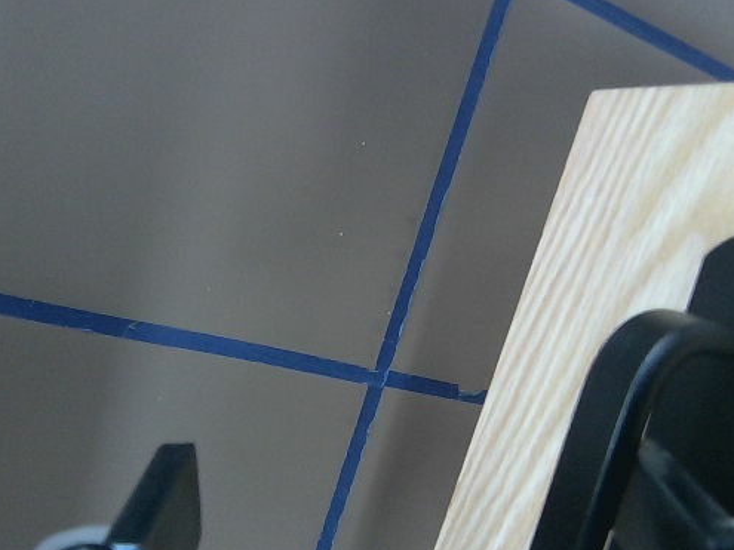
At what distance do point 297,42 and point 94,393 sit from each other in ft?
0.640

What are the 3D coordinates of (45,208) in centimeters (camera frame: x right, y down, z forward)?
(-14.3, -3.0, 30.7)

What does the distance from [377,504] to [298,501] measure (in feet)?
0.161

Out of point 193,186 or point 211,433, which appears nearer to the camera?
point 193,186

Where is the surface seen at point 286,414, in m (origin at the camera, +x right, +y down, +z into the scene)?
(-0.043, 0.075, 0.371)

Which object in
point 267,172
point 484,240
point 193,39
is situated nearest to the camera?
point 193,39

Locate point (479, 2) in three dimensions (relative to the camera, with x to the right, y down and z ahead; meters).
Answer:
(0.058, -0.140, 0.362)

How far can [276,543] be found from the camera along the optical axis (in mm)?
386

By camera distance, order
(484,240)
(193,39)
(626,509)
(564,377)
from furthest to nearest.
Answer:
1. (484,240)
2. (193,39)
3. (564,377)
4. (626,509)

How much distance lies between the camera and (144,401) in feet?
1.120

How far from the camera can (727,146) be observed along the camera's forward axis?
0.525ft

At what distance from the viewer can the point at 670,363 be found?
13.3 centimetres

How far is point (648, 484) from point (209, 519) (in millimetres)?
291

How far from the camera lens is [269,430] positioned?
369 mm

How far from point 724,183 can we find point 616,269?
0.105ft

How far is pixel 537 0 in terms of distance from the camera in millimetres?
373

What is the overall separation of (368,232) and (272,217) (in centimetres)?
5.2

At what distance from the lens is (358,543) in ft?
1.330

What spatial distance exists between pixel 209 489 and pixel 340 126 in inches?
7.93

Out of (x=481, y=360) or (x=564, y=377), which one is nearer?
(x=564, y=377)

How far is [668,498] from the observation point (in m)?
0.119

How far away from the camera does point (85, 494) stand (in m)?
0.340

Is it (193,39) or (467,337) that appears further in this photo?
(467,337)
